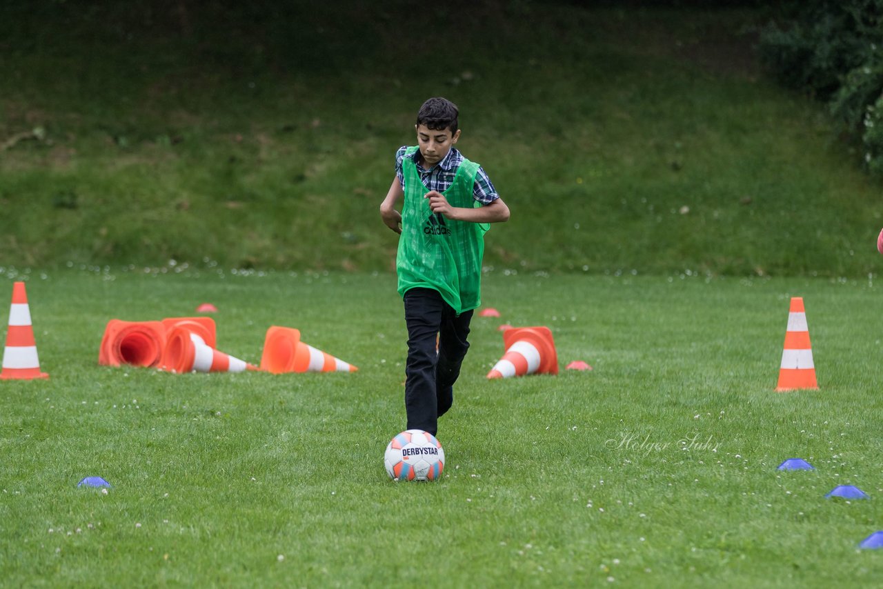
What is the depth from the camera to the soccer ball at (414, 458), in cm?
1098.8
